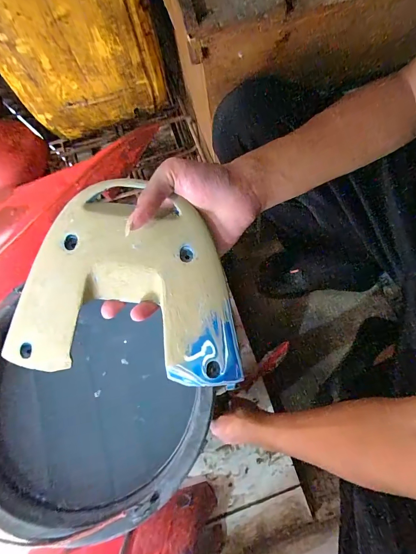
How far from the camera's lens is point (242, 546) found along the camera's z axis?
0.54 metres

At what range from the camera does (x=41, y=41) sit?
39.5 cm

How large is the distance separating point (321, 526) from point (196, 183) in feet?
1.93

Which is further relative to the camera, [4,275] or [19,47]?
[4,275]

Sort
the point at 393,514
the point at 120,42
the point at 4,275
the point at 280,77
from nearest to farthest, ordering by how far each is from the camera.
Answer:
the point at 393,514 < the point at 280,77 < the point at 120,42 < the point at 4,275

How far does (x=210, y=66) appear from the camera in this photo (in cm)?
35.1

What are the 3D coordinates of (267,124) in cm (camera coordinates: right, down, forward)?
(8.8, -21.8, 43.4)

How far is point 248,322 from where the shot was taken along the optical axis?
69.5cm

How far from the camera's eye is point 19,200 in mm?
481

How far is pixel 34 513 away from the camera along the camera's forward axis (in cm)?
37.1

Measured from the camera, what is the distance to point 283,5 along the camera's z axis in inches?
11.79

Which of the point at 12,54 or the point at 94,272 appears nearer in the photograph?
the point at 94,272

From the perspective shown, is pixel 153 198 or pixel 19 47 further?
pixel 19 47

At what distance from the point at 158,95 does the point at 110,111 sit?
0.09 meters

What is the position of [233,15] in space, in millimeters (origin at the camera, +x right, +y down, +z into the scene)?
(28, -258, 298)

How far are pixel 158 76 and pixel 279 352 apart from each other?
1.733 ft

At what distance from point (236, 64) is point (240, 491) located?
65.9cm

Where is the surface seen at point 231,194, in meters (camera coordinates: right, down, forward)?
(0.023, -0.074, 0.273)

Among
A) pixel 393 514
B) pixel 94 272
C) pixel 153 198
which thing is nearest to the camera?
pixel 153 198

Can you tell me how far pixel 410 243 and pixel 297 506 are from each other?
0.50 m

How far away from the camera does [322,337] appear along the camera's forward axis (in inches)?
26.49

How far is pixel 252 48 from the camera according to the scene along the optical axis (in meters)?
0.34

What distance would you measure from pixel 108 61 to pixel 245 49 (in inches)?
8.47
